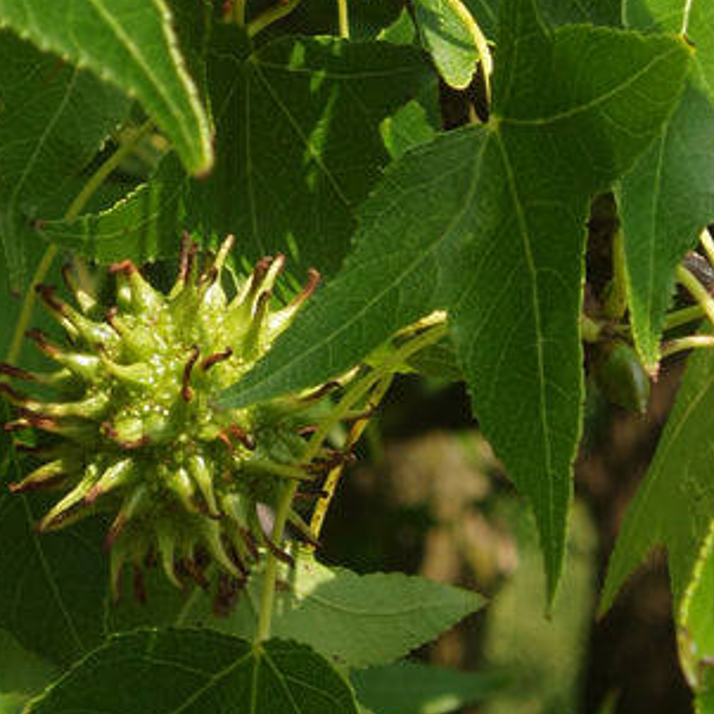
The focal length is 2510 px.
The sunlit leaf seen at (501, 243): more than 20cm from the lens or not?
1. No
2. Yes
2
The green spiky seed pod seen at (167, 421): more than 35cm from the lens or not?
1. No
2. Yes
1
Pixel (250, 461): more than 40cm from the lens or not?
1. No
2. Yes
1
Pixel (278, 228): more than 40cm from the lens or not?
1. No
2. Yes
1
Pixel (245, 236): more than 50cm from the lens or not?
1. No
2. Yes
1
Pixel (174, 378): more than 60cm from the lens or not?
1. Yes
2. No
2
